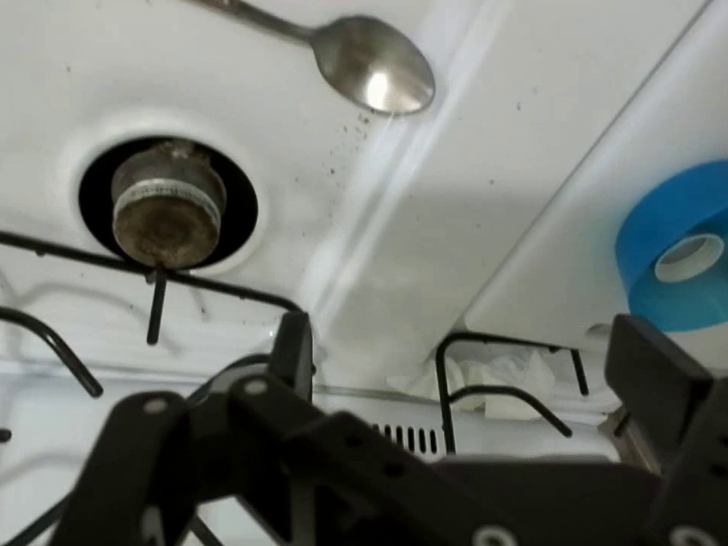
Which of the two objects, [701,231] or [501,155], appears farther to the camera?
[701,231]

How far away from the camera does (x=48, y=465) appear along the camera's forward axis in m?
0.389

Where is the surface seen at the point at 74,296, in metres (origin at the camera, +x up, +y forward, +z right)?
(-0.016, 0.369, -0.194)

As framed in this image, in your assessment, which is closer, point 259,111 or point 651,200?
point 259,111

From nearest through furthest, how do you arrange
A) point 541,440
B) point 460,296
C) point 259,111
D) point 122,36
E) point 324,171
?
point 122,36, point 259,111, point 324,171, point 460,296, point 541,440

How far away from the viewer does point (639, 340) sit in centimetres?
14.3

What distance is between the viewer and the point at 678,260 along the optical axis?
1.237ft

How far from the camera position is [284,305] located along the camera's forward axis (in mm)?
403

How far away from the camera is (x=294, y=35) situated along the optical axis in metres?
0.269

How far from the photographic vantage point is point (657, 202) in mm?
336

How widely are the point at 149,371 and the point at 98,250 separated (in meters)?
0.129

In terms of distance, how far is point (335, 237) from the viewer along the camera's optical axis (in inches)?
14.27

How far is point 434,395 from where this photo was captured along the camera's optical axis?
46.1 centimetres

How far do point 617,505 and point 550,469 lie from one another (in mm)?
11

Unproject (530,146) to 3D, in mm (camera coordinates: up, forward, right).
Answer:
(72, 319, 94)

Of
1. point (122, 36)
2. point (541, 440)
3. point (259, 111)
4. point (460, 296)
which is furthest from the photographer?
point (541, 440)

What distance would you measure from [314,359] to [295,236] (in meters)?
0.112

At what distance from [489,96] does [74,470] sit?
14.64 inches

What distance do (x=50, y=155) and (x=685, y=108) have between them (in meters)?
0.345

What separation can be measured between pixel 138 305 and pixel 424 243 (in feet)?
0.661

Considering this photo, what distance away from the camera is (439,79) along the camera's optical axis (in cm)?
28.7

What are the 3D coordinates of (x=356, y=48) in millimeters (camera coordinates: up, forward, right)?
(108, 269, -4)
